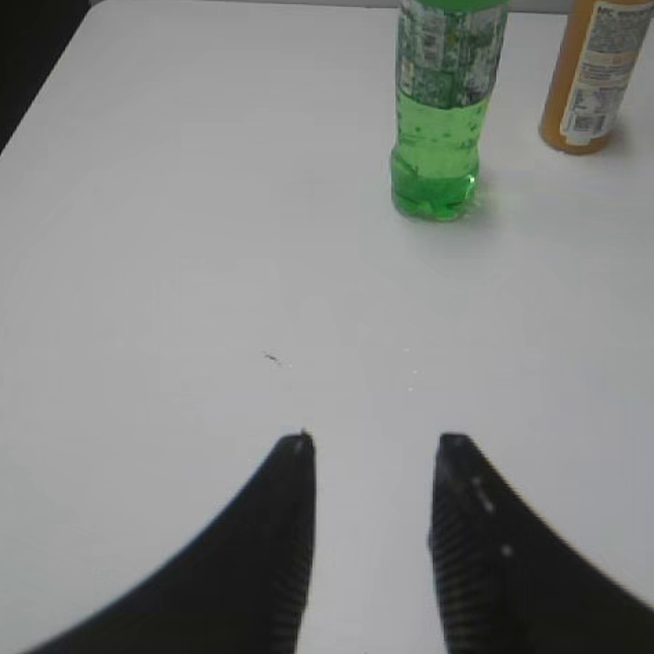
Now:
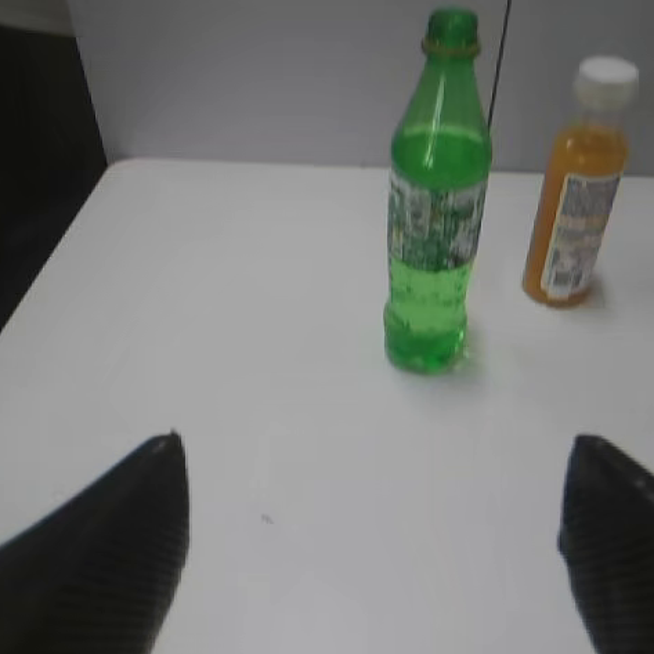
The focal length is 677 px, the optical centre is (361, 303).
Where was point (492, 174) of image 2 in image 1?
[512, 12]
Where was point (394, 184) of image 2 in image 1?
[404, 7]
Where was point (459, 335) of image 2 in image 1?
[470, 181]
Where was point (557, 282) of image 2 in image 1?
[578, 127]
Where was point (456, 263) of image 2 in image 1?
[471, 98]
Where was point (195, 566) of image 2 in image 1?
[201, 406]
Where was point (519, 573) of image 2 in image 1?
[522, 415]
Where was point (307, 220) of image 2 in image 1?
[309, 61]
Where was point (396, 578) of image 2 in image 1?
[399, 419]
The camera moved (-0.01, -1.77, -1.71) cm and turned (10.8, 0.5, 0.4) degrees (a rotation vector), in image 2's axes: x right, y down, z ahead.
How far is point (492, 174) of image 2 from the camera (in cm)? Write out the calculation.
Match in image 1: (512, 12)
Lens distortion: small
With the camera's turn undone = (512, 12) rotated by (-10.8, -0.5, -0.4) degrees = (496, 153)
Parallax in y = 153 - 174 = -21 px
Pixels from centre = 153 - 303 = -150 px
Depth = (focal length * move down - pixels from centre * move ahead) / parallax = (677 * (-1.77) - (-150) * (-1.71)) / (-21) = (-1198.29 - 256.5) / (-21) = -1454.79 / (-21) = 69.3 cm
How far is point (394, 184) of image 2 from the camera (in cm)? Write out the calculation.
Match in image 1: (404, 7)
Lens distortion: small
With the camera's turn undone = (404, 7) rotated by (-10.8, -0.5, -0.4) degrees = (394, 149)
Parallax in y = 149 - 184 = -35 px
Pixels from centre = 149 - 303 = -154 px
Depth = (focal length * move down - pixels from centre * move ahead) / parallax = (677 * (-1.77) - (-154) * (-1.71)) / (-35) = (-1198.29 - 263.34) / (-35) = -1461.63 / (-35) = 41.8 cm
